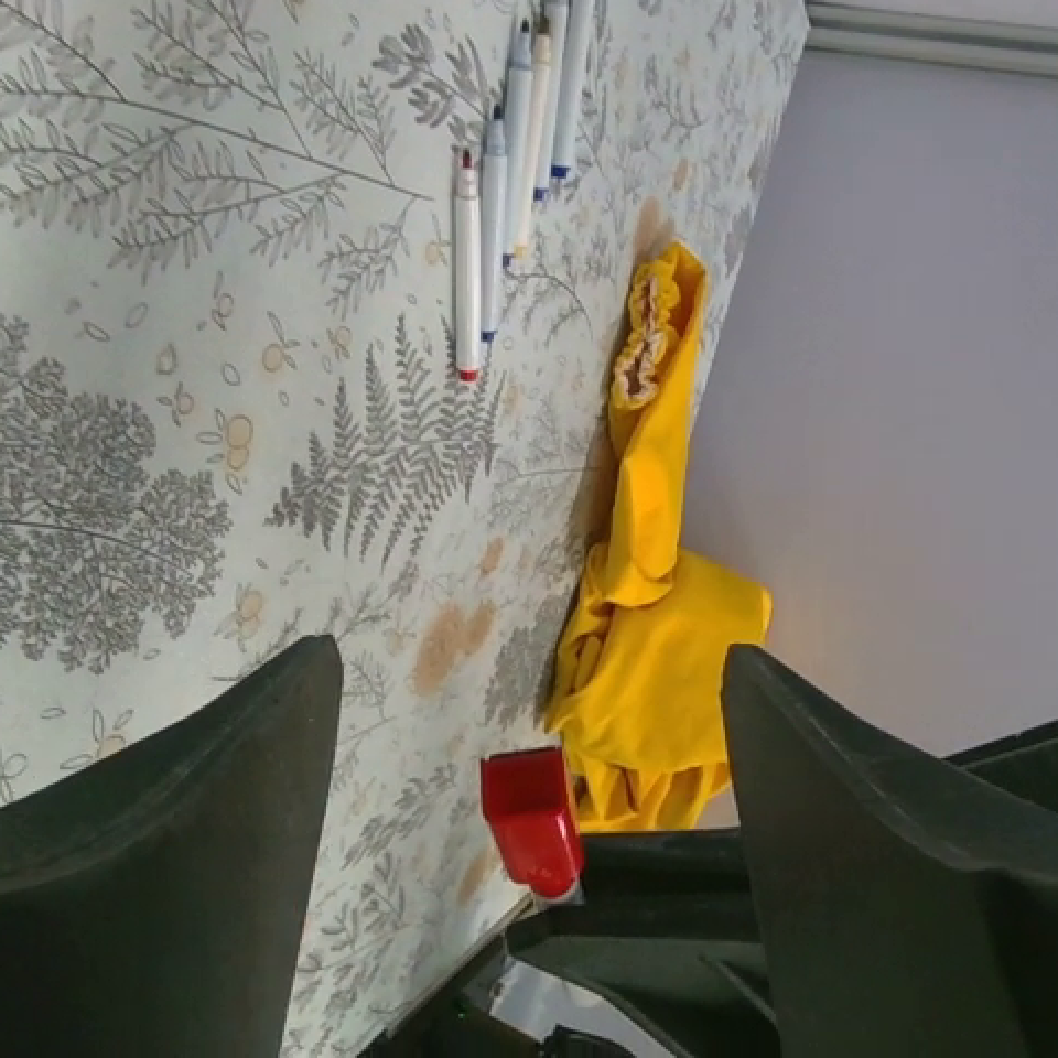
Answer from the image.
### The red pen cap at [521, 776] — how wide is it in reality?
13 millimeters, roughly.

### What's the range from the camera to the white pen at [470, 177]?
I'd say 335 millimeters.

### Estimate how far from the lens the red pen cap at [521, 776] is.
147 millimeters or so.

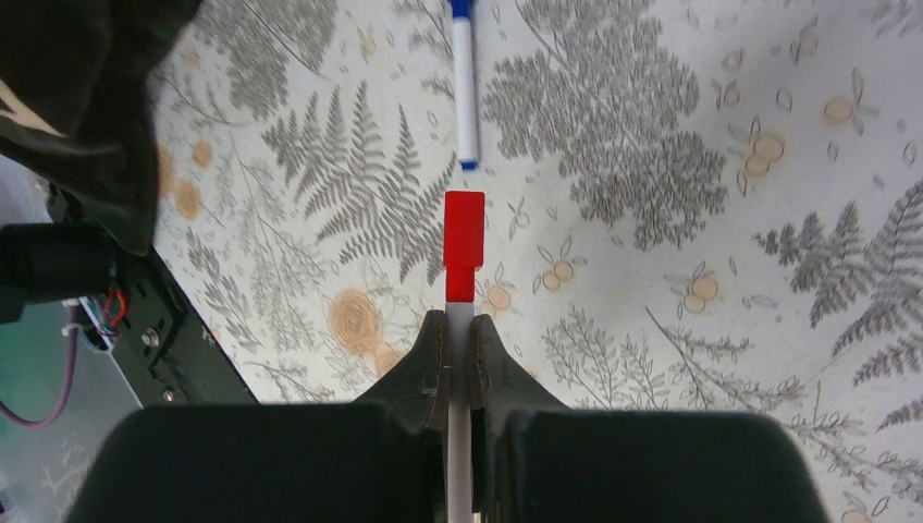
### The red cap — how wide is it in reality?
11 millimeters, roughly.

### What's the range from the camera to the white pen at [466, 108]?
I'd say 232 millimeters.

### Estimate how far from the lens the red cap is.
142 millimeters or so.

